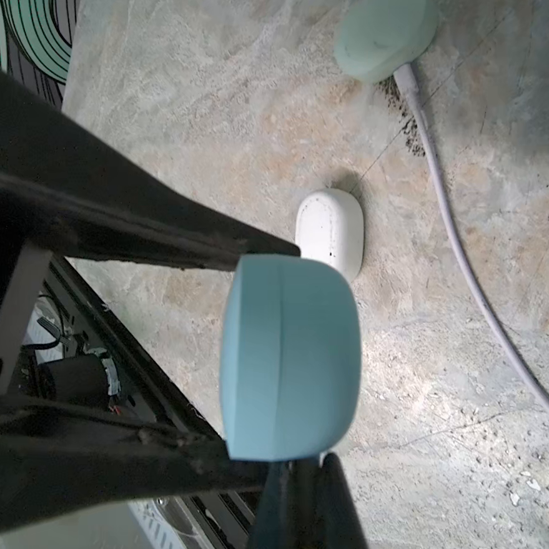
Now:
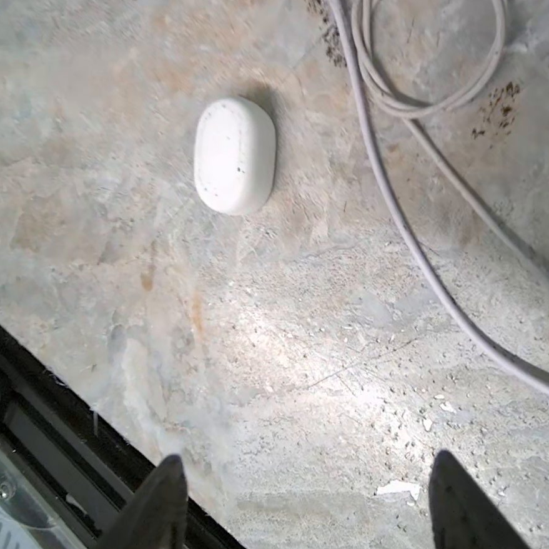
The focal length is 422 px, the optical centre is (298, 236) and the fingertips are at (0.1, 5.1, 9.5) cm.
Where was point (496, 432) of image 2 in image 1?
out of view
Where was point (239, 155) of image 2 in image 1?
[330, 242]
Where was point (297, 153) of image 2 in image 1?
[383, 233]
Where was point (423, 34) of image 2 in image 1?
[495, 124]
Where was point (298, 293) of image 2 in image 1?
[387, 359]
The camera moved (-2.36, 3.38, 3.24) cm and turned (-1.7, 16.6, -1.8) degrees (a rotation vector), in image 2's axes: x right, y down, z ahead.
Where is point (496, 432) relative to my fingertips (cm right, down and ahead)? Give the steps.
Same point in image 1: out of view, so can't triangulate
Depth by eye ≈ 19.5 cm
Right of the camera ≈ 9.2 cm
Down from the camera ≈ 8.5 cm
From the fingertips = (right, down, depth) − fingertips = (9.2, 8.5, 19.5) − (0.1, 5.1, 9.5) = (9.1, 3.4, 10.0) cm
Is that point where the fingertips would close? no
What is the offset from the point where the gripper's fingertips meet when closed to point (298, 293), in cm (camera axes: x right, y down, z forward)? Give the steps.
Same point in image 1: (387, 359)
Lens distortion: small, but non-square pixels can throw off triangulation
Depth by eye ≈ 23.4 cm
Right of the camera ≈ 0.0 cm
Down from the camera ≈ 2.9 cm
From the fingertips = (right, down, depth) − fingertips = (0.0, 2.9, 23.4) − (0.1, 5.1, 9.5) = (-0.1, -2.2, 13.9) cm
Is that point where the fingertips would close? no
